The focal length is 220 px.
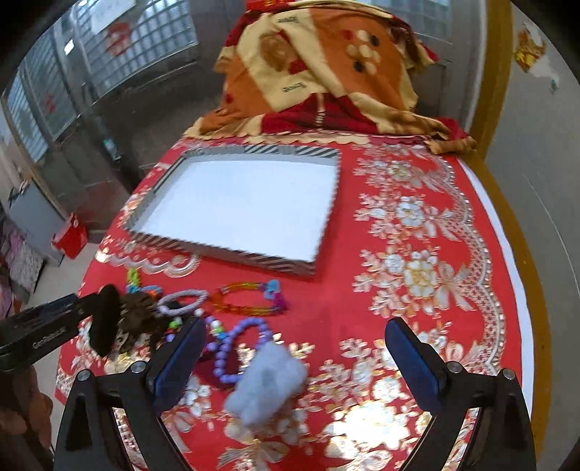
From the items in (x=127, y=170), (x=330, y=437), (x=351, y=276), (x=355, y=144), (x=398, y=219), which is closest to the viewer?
(x=330, y=437)

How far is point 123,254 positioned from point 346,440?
42.8 cm

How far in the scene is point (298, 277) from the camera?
261 mm

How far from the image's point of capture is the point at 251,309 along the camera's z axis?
0.788 ft

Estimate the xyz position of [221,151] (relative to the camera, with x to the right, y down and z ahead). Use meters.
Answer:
(-0.143, -0.212, 0.398)

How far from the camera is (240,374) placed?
20.4 centimetres

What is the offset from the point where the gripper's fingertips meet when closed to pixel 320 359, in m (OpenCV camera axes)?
(0.027, 0.067, 0.078)

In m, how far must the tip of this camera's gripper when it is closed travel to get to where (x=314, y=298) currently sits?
0.119

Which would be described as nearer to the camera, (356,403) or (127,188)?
(356,403)

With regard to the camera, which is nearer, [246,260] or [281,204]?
[246,260]

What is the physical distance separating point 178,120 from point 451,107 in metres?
1.069

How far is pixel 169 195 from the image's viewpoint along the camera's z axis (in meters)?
0.380

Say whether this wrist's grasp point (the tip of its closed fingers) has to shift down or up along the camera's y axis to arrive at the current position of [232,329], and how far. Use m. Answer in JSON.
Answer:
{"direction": "down", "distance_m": 0.043}

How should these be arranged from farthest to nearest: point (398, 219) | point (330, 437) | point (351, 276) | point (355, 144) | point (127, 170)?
1. point (127, 170)
2. point (355, 144)
3. point (398, 219)
4. point (351, 276)
5. point (330, 437)

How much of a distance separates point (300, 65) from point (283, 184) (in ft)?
1.253

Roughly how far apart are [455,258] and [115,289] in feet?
1.554

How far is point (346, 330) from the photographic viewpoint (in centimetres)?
22.1

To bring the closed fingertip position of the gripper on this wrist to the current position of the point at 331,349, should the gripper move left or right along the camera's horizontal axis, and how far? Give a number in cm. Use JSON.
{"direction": "right", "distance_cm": 3.9}

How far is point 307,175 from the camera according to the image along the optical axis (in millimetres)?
357

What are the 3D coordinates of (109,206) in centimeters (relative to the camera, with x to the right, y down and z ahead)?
(-132.3, -36.4, 118.4)

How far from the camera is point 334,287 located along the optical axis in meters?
0.250

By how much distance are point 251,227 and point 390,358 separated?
0.241 metres

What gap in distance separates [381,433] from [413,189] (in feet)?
1.167

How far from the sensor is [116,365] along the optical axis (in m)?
0.210

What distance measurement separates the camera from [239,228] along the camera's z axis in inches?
12.10

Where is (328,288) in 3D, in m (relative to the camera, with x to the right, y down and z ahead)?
(0.041, 0.036, 0.249)

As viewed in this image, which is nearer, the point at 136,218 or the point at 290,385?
the point at 290,385
